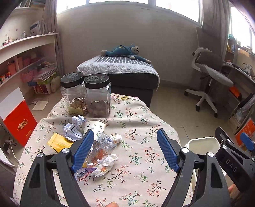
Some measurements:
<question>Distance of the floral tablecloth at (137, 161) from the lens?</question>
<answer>26.1cm</answer>
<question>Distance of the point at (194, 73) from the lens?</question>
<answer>111.4cm</answer>
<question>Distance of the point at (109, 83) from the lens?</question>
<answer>34.5cm</answer>
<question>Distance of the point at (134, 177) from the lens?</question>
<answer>21.9cm</answer>
